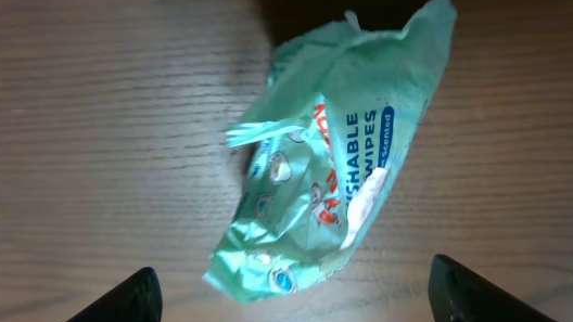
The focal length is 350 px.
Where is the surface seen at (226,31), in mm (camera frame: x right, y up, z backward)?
(-21, 45, -123)

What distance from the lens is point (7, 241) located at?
180 mm

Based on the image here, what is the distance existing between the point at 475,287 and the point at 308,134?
0.177ft

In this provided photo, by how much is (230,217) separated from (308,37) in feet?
0.313

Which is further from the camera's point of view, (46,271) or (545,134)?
(46,271)

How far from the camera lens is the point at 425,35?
102 millimetres

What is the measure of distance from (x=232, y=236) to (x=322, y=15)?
84 mm

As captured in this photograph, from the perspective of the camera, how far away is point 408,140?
0.106 meters

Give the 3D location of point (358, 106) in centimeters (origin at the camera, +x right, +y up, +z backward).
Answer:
(1.8, 1.4, -9.0)

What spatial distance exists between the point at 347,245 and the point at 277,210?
0.029m

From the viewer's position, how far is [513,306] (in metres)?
0.065

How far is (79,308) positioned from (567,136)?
0.265 meters

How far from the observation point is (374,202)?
10.8 cm

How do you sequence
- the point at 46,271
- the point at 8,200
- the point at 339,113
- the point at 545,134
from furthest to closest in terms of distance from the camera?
the point at 46,271
the point at 8,200
the point at 545,134
the point at 339,113

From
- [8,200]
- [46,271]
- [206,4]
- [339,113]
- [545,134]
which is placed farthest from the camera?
[46,271]

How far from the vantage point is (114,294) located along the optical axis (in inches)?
3.10

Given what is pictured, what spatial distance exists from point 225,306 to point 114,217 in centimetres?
8.1

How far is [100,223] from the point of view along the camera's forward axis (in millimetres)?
172

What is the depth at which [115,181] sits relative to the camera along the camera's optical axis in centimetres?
15.8

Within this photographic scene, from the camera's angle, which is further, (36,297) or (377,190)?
(36,297)

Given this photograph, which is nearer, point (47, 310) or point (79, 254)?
point (79, 254)

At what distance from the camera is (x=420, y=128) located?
140 mm

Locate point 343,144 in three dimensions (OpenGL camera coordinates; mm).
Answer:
(15, 4, -90)
